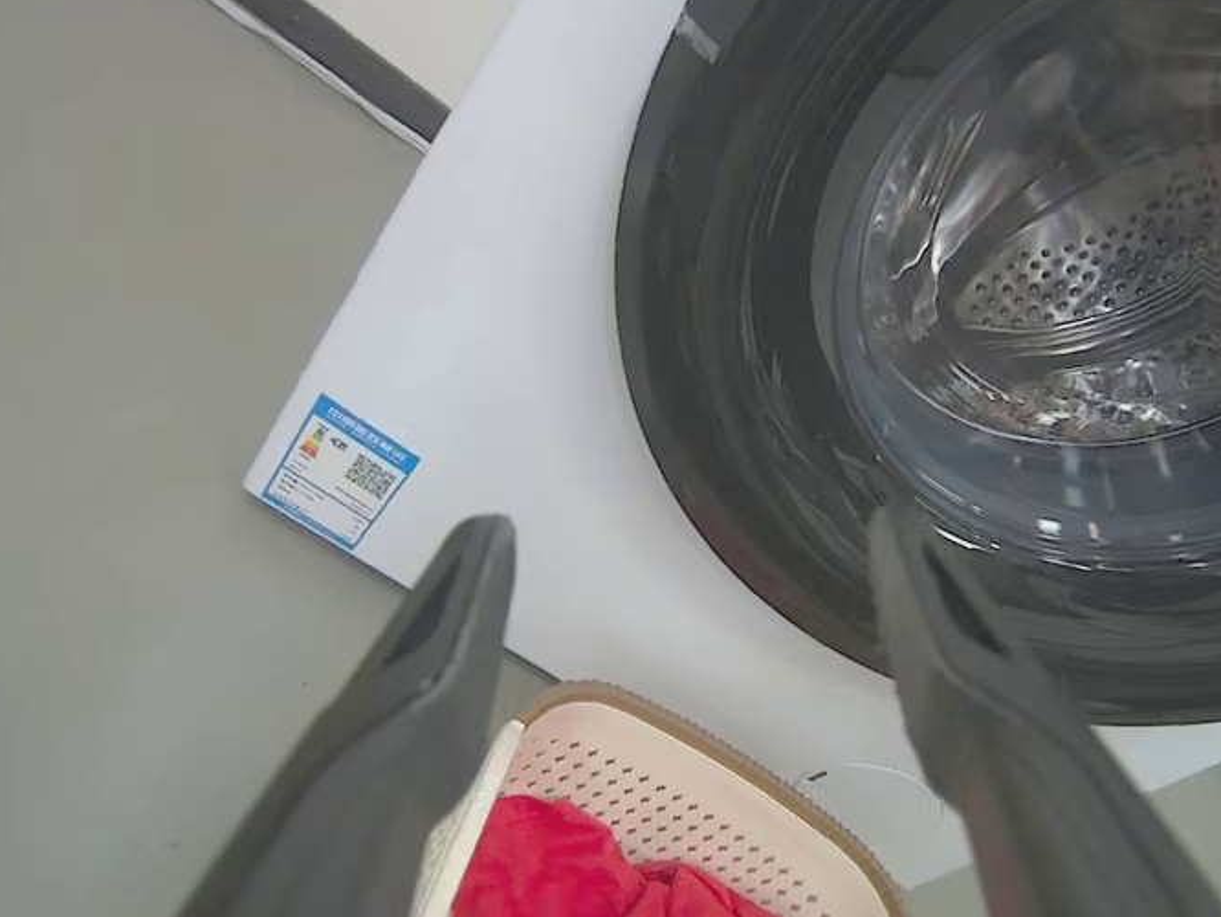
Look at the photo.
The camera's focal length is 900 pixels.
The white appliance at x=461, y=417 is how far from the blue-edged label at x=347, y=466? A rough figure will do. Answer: 4 inches
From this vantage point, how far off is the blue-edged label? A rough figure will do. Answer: 22 inches
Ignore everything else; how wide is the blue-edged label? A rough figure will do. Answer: 3 inches
